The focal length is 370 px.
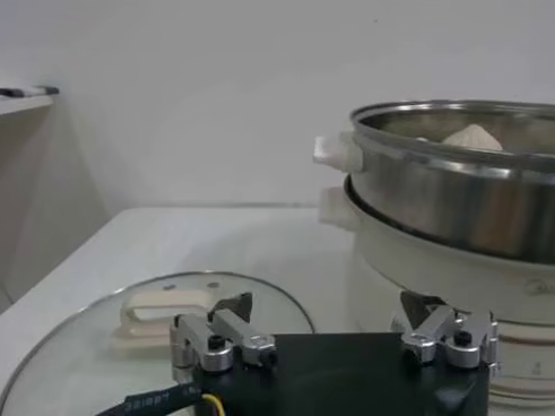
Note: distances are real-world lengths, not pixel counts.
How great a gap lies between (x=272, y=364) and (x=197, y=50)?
598 mm

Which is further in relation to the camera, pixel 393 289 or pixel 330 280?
pixel 330 280

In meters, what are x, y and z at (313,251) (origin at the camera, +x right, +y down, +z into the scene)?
(0.056, 0.066, 0.562)

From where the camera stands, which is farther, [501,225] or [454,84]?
[454,84]

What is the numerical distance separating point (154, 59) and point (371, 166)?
0.490 metres

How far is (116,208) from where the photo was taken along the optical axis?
0.759 m

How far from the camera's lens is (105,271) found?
533 millimetres

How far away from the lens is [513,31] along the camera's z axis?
22.40 inches

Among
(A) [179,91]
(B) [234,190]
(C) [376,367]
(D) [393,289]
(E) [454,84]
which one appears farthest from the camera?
(B) [234,190]

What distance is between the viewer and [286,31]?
60.9 centimetres

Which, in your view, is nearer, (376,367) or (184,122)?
(376,367)

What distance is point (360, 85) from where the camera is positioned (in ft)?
2.061

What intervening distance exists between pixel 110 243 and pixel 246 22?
16.48 inches

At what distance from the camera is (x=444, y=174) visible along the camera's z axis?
0.250 meters

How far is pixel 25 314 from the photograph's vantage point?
1.492 ft

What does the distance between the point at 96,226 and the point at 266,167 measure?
370mm

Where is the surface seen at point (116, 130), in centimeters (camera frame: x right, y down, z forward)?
(-29.1, -14.1, 70.2)

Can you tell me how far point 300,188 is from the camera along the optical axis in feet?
2.336

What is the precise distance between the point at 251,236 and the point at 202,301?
26.4 cm

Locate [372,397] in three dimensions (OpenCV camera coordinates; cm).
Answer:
(3.5, 6.9, 13.2)

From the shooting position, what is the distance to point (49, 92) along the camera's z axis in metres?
0.671

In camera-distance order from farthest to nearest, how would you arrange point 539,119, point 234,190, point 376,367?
point 234,190 → point 539,119 → point 376,367

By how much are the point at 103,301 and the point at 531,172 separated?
467 millimetres
